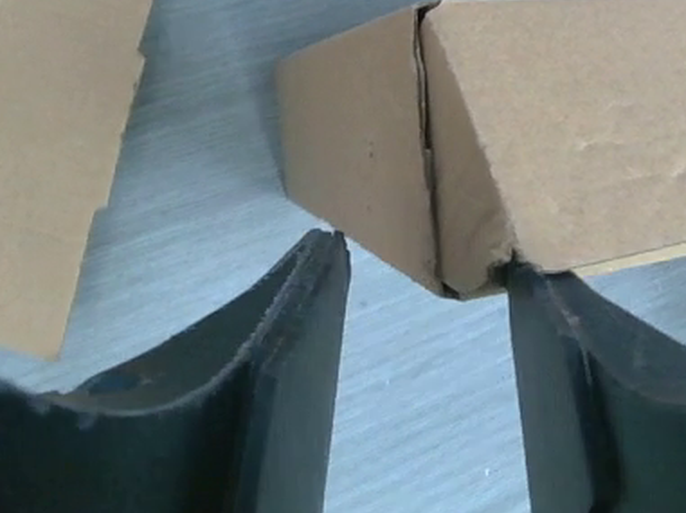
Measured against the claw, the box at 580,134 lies right.
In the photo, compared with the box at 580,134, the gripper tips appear lower.
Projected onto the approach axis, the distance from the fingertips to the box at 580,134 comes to 2.2 centimeters.
